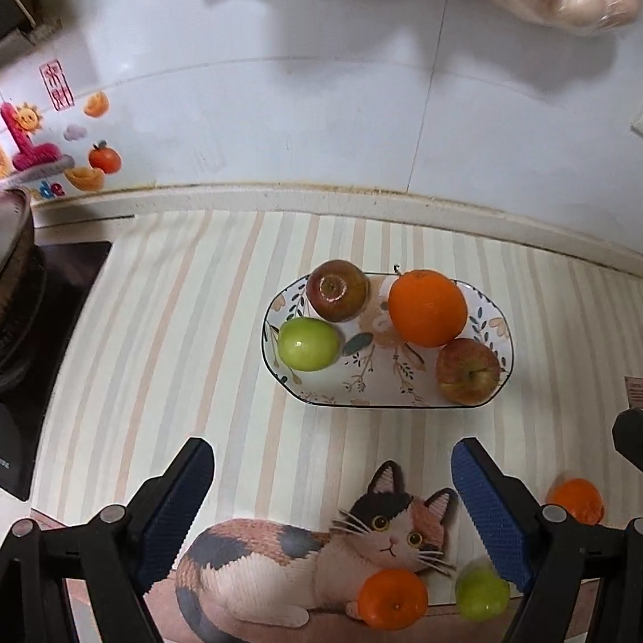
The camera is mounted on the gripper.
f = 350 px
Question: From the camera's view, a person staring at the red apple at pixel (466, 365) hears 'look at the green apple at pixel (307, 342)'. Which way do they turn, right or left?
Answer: Left.

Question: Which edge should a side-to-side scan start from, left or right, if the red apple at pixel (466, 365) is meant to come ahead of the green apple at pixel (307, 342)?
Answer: Right.

